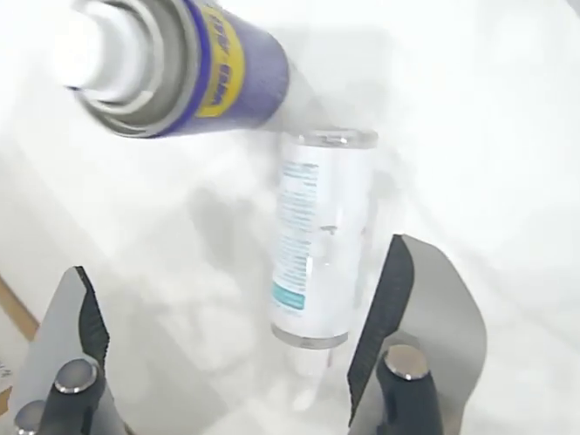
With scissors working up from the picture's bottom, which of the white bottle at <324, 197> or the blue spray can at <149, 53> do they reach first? the white bottle
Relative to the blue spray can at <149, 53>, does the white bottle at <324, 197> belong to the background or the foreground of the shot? the background
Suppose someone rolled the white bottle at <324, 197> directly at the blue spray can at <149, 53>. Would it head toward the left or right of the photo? left
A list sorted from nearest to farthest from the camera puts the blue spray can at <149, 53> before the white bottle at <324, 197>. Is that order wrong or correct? correct
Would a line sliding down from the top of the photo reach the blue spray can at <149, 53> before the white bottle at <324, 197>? yes
